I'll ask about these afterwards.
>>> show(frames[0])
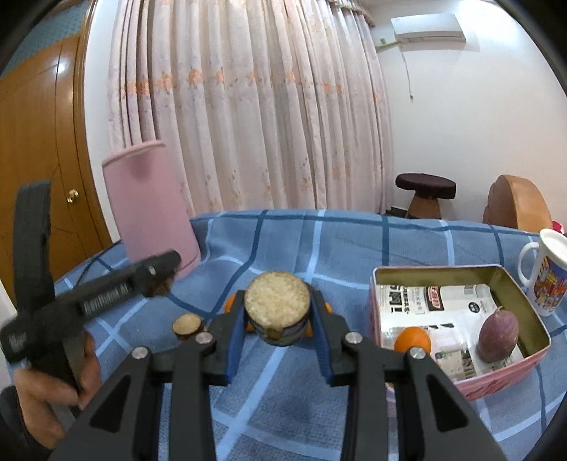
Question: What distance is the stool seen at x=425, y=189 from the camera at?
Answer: 1.539 m

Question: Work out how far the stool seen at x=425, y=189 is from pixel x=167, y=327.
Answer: 2.028 m

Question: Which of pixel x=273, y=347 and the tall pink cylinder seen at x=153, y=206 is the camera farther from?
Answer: The tall pink cylinder seen at x=153, y=206

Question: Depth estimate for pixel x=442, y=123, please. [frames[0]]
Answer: 1.518 m

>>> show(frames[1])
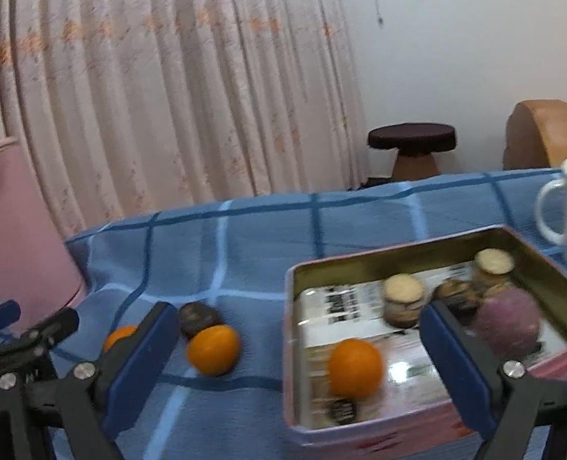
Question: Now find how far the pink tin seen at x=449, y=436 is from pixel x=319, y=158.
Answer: 2.060 m

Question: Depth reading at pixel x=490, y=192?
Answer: 0.287 m

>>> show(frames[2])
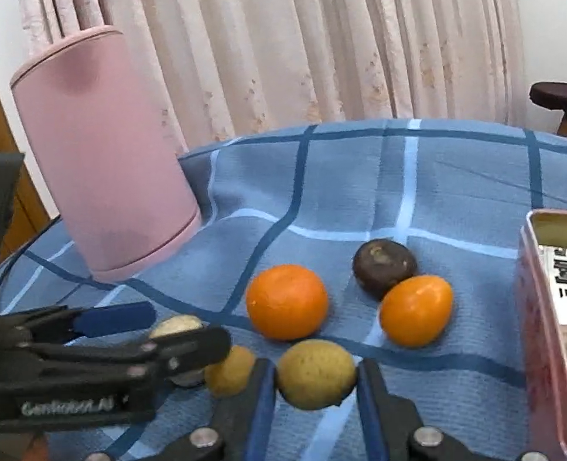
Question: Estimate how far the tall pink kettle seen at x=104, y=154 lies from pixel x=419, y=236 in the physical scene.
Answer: 0.262 m

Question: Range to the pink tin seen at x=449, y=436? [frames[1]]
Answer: 0.119 m

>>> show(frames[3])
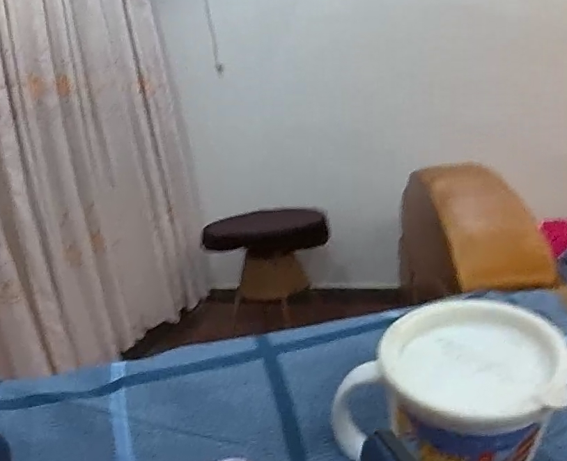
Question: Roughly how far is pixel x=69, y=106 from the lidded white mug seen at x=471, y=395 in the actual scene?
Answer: 1.838 m

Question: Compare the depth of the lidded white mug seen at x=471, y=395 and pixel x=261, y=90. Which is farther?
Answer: Pixel x=261, y=90

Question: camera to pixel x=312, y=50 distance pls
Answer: 2.252 m

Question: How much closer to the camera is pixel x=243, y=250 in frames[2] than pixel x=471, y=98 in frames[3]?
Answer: 1.818 m

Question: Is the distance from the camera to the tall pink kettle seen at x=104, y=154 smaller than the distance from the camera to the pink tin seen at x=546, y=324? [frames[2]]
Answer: Nope

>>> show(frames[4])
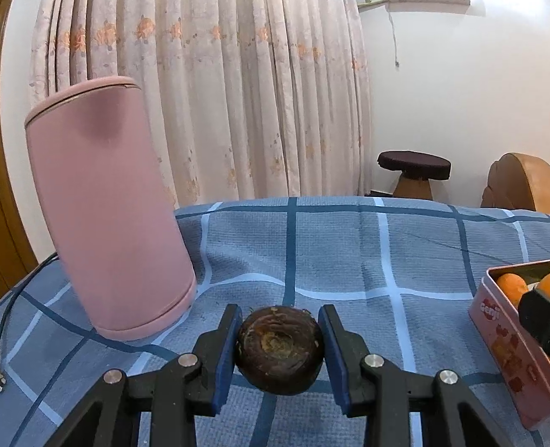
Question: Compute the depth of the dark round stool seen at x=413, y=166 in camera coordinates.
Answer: 1.710 m

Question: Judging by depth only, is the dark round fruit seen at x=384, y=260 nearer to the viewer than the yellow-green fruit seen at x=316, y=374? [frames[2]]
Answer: Nope

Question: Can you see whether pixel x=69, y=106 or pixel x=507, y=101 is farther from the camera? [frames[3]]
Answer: Pixel x=507, y=101

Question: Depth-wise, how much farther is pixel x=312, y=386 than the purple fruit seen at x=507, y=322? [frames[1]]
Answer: 0.048 m

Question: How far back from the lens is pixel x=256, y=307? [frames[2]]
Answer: 0.197 m

